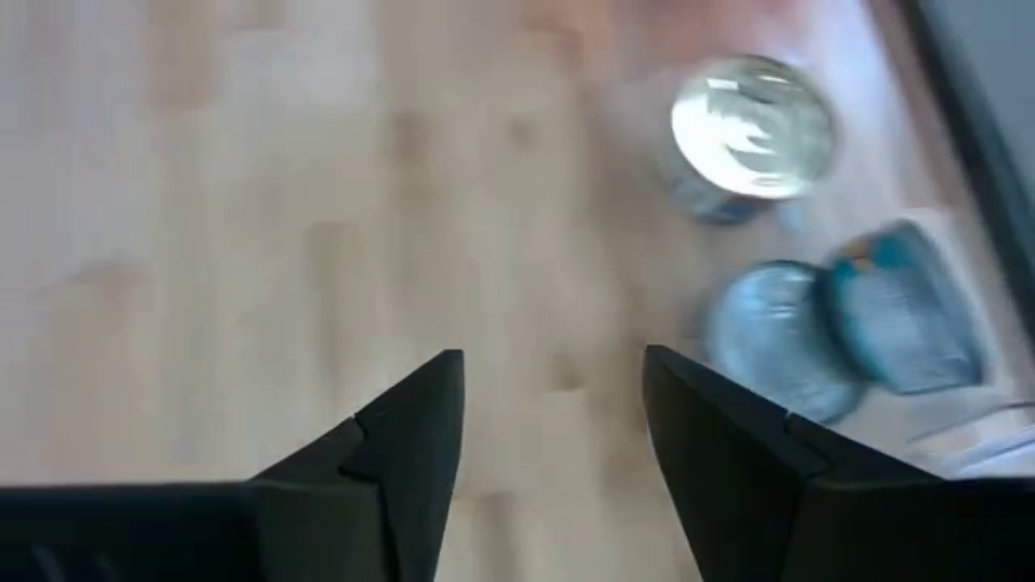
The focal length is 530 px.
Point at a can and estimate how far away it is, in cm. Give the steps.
Position in the image: (749, 147)
Opposite edges: (709, 62), (774, 201)
Size in the image = √((774 − 709)² + (201 − 62)²) = 153 px
Actual size ≈ 8.4 cm
Depth = focal length × actual size ÷ size in the image = 530 × 8.4 ÷ 153 = 29.1 cm
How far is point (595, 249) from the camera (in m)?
0.298
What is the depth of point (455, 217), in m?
0.296
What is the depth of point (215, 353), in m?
0.267
